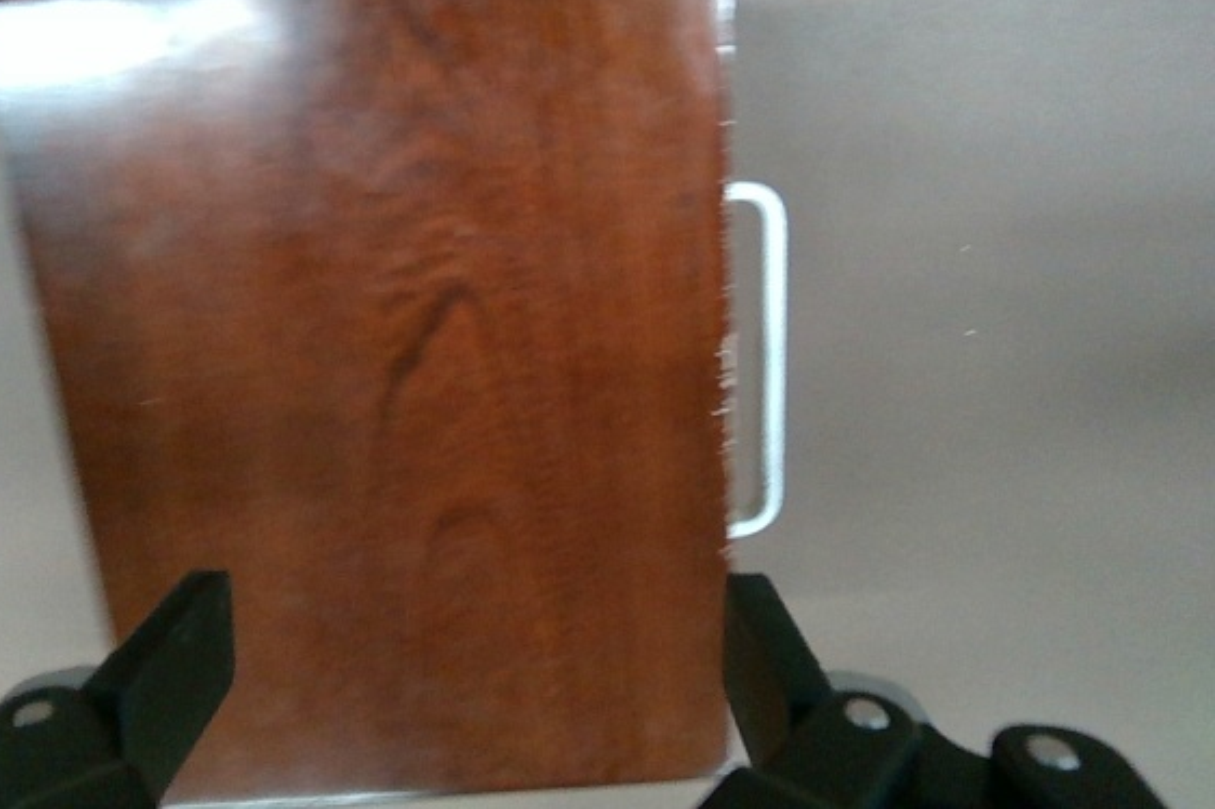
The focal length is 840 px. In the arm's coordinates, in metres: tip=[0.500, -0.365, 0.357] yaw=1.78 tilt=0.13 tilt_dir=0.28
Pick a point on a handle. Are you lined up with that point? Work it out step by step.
Handle: at (751, 518)
Going straight down, the gripper lands at: (498, 375)
Offset right in the picture ≈ 0.161 m
Offset up in the picture ≈ -0.175 m
Picture right, in the arm's axes = (cos(yaw), sin(yaw)) = (cos(1.78), sin(1.78)) = (-0.208, 0.978)
Picture up, in the arm's axes = (-sin(yaw), cos(yaw)) = (-0.978, -0.208)
Move = offset right · picture right + offset up · picture up = 0.161 · (-0.208, 0.978) + (-0.175) · (-0.978, -0.208) = (0.138, 0.194) m
New position = tip + move = (0.500, -0.365) + (0.138, 0.194) = (0.638, -0.171) m
Distance to move = √(0.138² + 0.194²) = 0.238 m
Lined up (within 0.02 m)? 0.238 ≥ 0.02, so no
